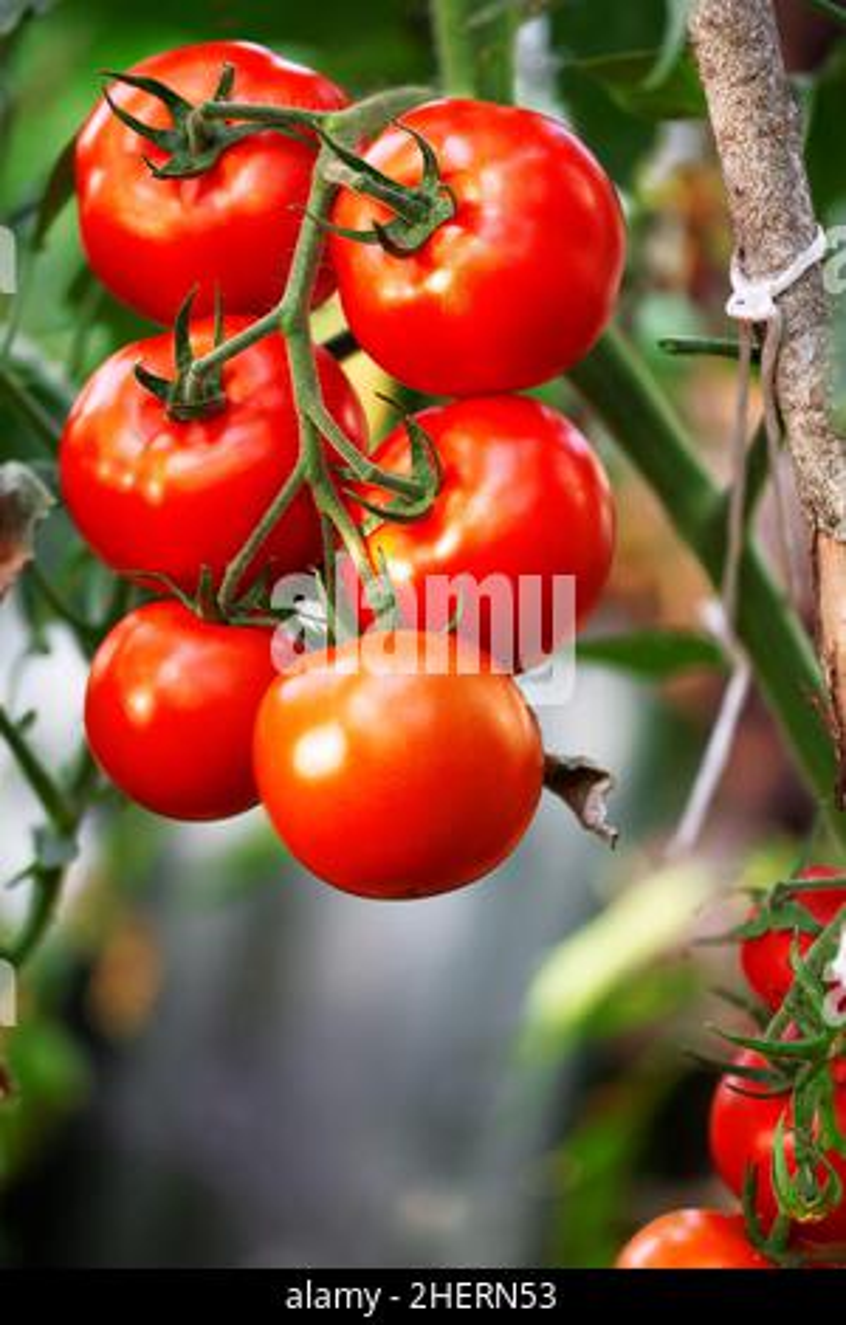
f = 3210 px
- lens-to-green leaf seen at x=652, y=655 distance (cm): 97.0
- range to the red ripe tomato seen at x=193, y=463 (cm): 70.1
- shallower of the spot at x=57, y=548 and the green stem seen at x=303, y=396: green stem seen at x=303, y=396
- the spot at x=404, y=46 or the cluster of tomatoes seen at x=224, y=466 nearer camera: cluster of tomatoes seen at x=224, y=466
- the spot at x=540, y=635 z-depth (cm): 69.9
